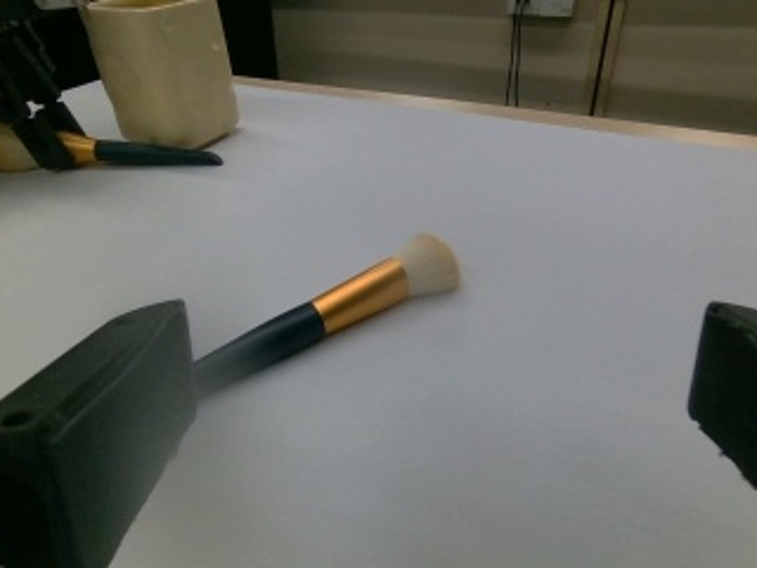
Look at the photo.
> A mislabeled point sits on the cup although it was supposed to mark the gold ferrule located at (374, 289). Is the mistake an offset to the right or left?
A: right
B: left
B
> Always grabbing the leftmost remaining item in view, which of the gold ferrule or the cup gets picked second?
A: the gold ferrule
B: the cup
A
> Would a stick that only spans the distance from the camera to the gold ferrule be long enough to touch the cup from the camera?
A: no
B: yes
A
